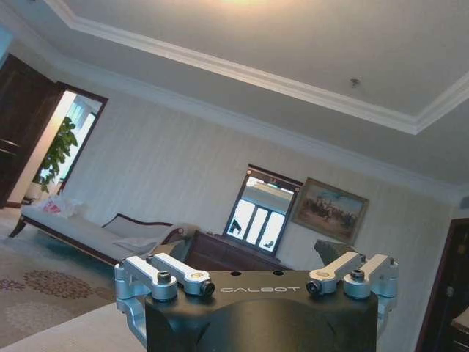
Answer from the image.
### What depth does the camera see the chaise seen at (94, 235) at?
It's about 3.12 m away.

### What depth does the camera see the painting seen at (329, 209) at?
It's about 3.57 m away.

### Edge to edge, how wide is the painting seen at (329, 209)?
I'd estimate 0.83 m.

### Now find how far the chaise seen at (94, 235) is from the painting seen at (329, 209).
2.74 m or so.

